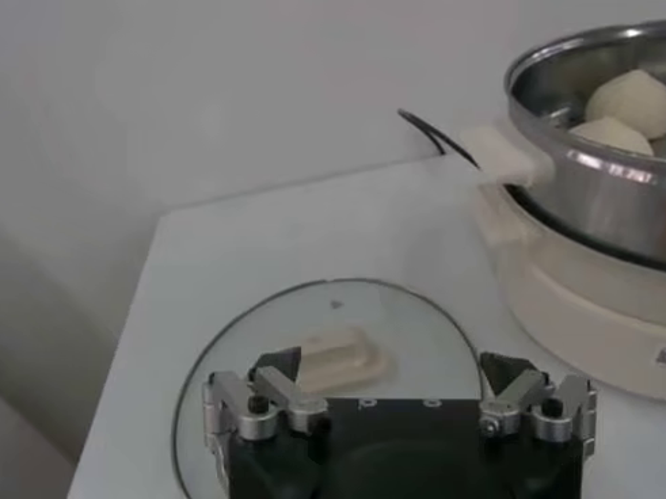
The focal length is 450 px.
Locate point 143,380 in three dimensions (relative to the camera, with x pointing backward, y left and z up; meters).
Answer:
(-0.450, 0.185, -0.128)

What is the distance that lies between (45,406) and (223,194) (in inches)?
22.94

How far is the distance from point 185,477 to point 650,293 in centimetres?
37.5

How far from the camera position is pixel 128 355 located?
0.478 metres

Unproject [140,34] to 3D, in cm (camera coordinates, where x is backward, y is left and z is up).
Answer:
(-54.8, 22.8, 25.6)

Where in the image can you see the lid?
(341, 319)

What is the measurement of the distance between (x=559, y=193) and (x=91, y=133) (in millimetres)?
577

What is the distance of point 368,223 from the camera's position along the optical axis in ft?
1.916

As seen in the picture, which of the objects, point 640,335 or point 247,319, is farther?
point 247,319

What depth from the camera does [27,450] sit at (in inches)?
27.68

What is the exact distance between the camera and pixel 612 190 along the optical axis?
0.262m

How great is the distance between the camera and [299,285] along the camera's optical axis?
508 millimetres

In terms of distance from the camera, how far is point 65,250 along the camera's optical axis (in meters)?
0.701

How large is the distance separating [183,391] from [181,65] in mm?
393

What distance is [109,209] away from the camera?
0.672m

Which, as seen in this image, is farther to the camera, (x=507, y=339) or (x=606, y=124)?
(x=507, y=339)

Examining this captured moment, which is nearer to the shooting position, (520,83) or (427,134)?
(520,83)

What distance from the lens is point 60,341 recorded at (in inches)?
31.56
